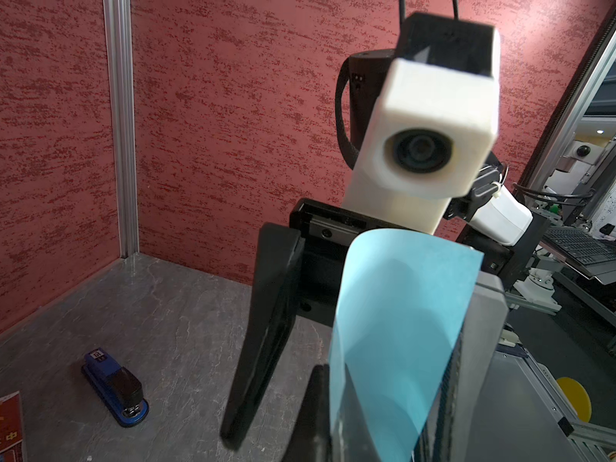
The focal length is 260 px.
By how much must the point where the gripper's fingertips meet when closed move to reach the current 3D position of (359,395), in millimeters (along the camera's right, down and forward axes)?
(13, 13, 10)

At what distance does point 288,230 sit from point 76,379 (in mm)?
594

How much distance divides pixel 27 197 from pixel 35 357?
0.28 metres

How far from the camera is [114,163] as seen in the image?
719 mm

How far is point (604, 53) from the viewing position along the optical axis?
18.90 inches

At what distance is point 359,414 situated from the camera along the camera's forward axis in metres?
0.07

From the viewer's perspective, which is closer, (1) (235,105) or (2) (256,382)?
(2) (256,382)

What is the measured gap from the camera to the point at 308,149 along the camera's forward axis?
2.202 ft

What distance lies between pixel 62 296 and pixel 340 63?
806 mm

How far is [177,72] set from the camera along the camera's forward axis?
25.58 inches

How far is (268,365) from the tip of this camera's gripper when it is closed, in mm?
38

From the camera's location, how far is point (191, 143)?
2.326ft

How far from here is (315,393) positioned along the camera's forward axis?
77 mm

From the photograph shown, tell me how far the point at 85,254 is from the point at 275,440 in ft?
2.06

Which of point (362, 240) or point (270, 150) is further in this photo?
point (270, 150)

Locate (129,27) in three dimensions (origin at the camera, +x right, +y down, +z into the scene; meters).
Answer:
(-0.402, -0.434, 0.625)

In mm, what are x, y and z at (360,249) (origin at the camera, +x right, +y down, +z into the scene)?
(21, 7, 103)

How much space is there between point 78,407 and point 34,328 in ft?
0.70

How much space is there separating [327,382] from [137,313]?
0.70 metres

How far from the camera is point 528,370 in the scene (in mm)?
743

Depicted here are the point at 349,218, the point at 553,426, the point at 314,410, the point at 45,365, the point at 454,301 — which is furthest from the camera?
the point at 553,426

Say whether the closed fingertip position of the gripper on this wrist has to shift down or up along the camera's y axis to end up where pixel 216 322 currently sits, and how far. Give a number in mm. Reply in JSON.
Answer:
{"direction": "down", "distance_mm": 162}

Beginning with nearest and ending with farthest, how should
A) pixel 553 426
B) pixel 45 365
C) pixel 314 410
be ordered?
pixel 314 410 → pixel 45 365 → pixel 553 426

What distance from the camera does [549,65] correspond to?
52.7 centimetres

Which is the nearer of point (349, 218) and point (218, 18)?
point (349, 218)

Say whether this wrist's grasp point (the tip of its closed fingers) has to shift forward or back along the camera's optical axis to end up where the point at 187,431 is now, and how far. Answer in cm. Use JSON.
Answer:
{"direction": "forward", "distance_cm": 36.6}

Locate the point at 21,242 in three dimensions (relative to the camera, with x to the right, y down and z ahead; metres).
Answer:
(-0.556, 0.021, 0.559)
